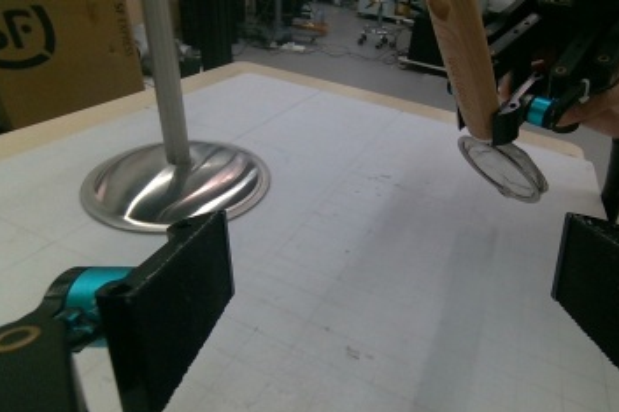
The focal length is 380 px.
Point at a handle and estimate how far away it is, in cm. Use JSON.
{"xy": [469, 72], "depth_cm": 17.6}
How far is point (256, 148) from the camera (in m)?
0.39
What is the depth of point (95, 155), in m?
0.34
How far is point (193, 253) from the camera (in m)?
0.08
